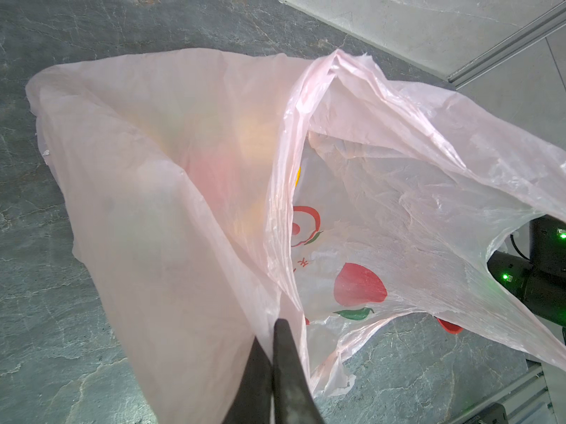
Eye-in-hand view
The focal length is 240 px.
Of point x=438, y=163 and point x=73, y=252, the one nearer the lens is point x=438, y=163.
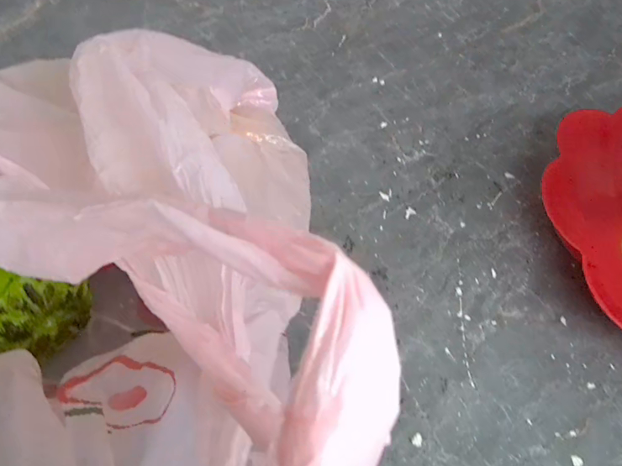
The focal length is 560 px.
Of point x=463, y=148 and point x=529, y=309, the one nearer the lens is point x=529, y=309.
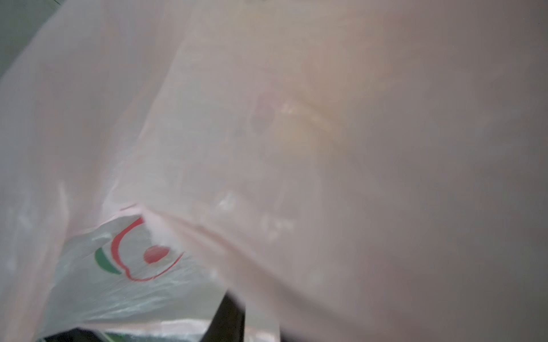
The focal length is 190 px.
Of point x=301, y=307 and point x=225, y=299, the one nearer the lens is point x=225, y=299.
